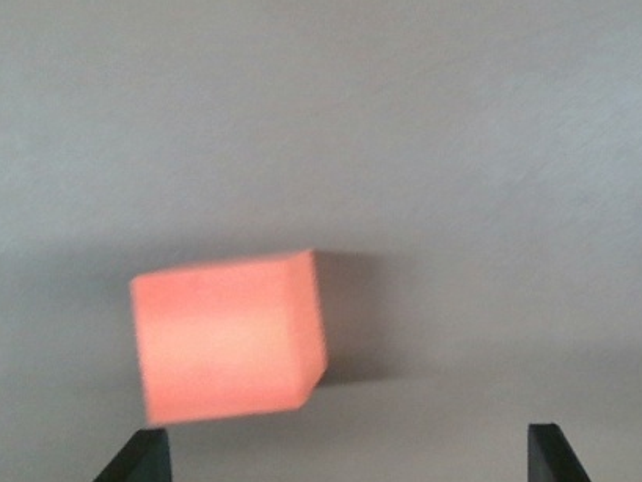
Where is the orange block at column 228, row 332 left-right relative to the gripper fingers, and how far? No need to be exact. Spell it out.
left by five centimetres
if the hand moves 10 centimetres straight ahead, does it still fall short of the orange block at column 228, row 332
no
